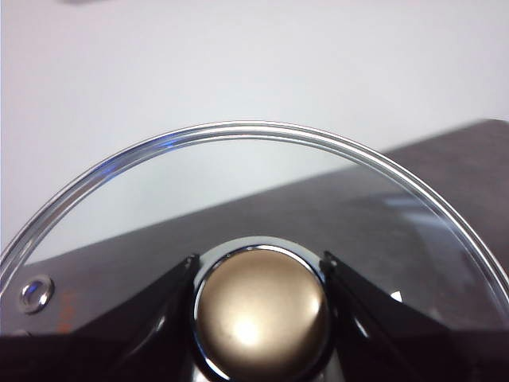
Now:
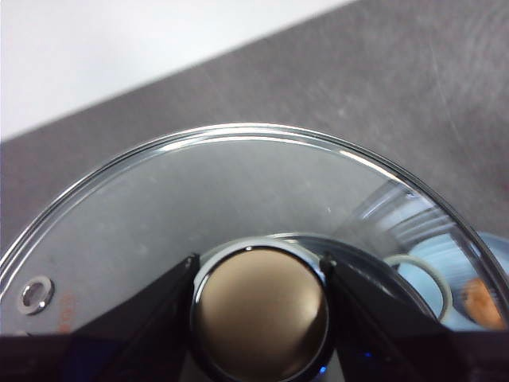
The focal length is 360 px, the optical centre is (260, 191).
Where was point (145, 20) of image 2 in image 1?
[251, 153]
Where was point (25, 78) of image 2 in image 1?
[163, 185]
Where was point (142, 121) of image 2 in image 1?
[237, 223]
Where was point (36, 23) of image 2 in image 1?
[181, 150]
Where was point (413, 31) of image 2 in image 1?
[467, 174]
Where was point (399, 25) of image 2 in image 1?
[454, 169]
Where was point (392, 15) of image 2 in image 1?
[448, 160]
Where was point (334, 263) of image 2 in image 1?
on the gripper
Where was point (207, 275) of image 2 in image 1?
moved
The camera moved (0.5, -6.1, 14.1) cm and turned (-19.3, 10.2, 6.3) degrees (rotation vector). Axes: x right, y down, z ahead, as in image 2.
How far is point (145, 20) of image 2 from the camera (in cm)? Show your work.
Same point in image 1: (251, 153)
Lens distortion: small
Corrected for the turn = (251, 153) rotated by (19.3, -10.2, -6.3) degrees = (169, 23)
Shift in x = 169 - 145 = 24 px
Pixels from centre = 169 - 260 = -91 px
Depth = (focal length * move right - pixels from centre * move ahead) / shift = (360 * 0.5 - (-91) * 14.1) / 24 = (180 - (-1283.1)) / 24 = 1463.1 / 24 = 61.0 cm
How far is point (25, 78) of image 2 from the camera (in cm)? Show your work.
Same point in image 1: (163, 185)
Lens distortion: small
Corrected for the turn = (163, 185) rotated by (19.3, -10.2, -6.3) degrees = (73, 70)
Shift in x = 73 - 25 = 48 px
Pixels from centre = 73 - 260 = -187 px
Depth = (focal length * move right - pixels from centre * move ahead) / shift = (360 * 0.5 - (-187) * 14.1) / 48 = (180 - (-2636.7)) / 48 = 2816.7 / 48 = 58.7 cm
